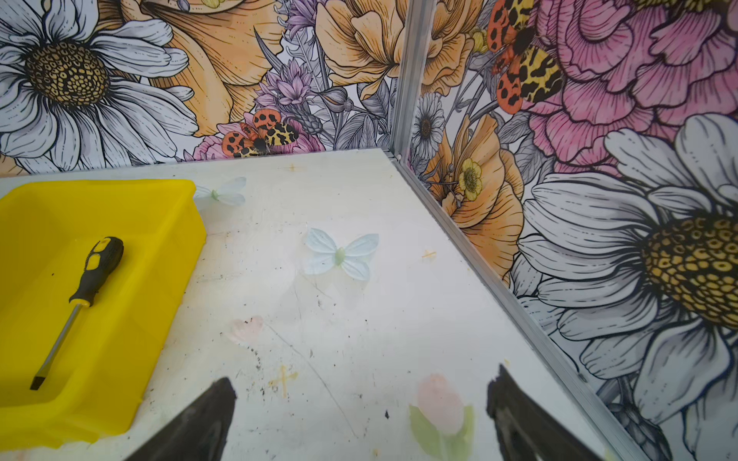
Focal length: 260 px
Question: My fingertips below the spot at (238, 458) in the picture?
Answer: No.

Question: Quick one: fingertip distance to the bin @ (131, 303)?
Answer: Looks like 19.7 cm.

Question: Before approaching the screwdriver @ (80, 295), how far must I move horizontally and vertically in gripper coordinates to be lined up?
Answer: It's 27.5 cm to the left and 7.0 cm down in the gripper's frame.

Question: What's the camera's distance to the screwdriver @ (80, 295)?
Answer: 25.2 cm, roughly.

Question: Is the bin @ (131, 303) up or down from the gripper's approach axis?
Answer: For pointing at the bin @ (131, 303), the required vertical shift in the tool frame is down.

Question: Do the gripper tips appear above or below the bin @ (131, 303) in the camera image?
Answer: In the camera image, the gripper tips are below the bin @ (131, 303).

